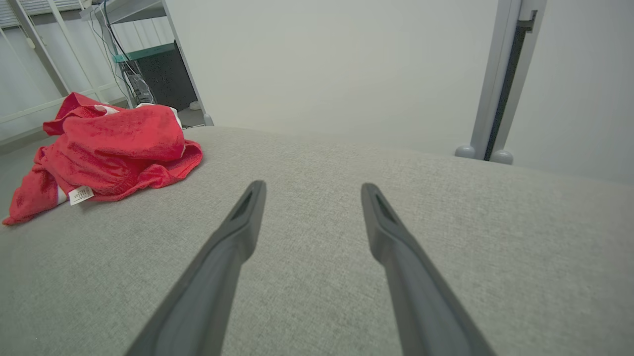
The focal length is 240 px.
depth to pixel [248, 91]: 84 cm
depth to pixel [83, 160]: 27 cm
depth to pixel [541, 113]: 44 cm
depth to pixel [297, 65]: 68 cm
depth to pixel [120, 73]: 158 cm
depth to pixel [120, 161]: 29 cm
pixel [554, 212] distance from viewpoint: 20 cm
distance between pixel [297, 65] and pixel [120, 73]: 159 cm
